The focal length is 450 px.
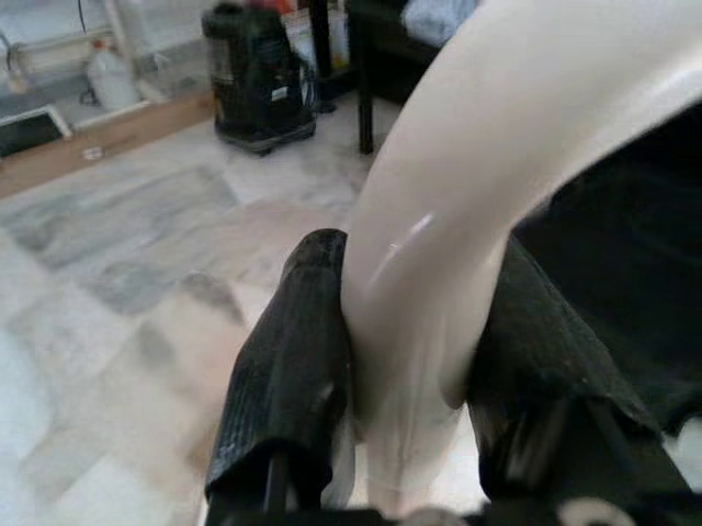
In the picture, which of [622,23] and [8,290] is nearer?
[622,23]

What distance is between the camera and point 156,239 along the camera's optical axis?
1.177 m

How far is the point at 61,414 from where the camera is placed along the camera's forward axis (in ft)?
2.752

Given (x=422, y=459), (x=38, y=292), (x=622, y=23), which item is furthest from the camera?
(x=38, y=292)

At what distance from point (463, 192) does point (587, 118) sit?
0.021 meters

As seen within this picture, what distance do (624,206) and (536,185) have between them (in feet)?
3.112

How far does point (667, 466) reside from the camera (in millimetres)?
72

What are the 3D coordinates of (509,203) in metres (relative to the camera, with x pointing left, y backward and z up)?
(-0.027, -0.077, 0.009)

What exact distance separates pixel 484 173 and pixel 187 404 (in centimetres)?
89.1

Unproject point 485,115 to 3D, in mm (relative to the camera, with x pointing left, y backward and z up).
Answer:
(-22, -73, 23)

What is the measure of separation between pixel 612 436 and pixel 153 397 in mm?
927

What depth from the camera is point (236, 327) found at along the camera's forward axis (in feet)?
3.145

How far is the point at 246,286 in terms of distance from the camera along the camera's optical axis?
1040 mm

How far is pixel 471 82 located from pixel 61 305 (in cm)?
119.0

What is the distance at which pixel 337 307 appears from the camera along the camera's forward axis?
67 mm

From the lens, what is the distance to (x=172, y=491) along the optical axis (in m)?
0.733

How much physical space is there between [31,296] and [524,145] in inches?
49.90

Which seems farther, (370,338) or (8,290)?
(8,290)

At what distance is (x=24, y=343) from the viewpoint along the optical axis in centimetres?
95.0

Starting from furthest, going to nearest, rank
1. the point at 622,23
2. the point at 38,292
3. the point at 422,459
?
the point at 38,292, the point at 422,459, the point at 622,23

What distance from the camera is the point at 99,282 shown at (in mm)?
1069

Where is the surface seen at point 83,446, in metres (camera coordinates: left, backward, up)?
(0.493, -0.798, -0.356)

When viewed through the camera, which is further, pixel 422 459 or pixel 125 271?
pixel 125 271
